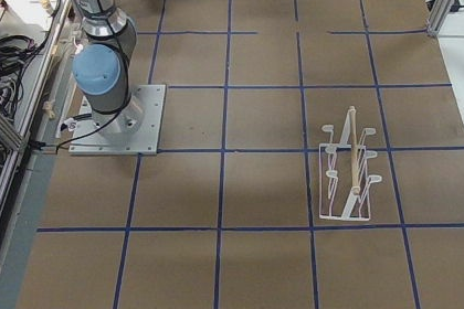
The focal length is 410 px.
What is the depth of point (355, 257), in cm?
102.4
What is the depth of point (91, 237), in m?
1.054
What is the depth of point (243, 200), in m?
1.105
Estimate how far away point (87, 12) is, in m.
1.015
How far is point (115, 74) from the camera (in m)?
1.036
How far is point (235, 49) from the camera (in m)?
1.382
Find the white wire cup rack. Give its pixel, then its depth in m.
(344, 166), 1.146 m
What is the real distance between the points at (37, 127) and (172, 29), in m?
1.166
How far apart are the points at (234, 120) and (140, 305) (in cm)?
57.6
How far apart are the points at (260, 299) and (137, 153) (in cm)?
54.3
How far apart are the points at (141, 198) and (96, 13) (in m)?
0.483
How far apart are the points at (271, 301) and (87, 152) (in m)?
0.670
